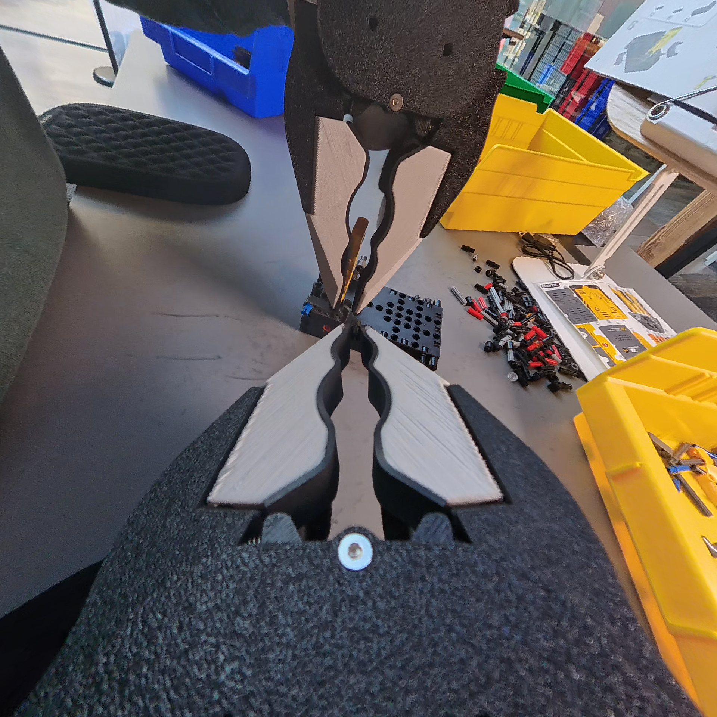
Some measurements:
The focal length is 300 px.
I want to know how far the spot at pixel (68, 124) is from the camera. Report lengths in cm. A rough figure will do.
27 centimetres.
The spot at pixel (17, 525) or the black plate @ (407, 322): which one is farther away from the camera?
The black plate @ (407, 322).
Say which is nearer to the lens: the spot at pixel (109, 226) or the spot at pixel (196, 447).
The spot at pixel (196, 447).
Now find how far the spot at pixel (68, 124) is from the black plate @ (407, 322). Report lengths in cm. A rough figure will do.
35 centimetres.
